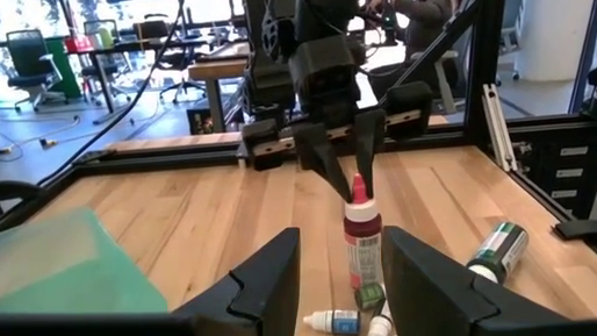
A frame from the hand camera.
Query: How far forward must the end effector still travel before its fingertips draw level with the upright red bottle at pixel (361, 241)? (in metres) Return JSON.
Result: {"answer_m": 0.195}
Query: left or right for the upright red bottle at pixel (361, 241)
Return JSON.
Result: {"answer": "right"}
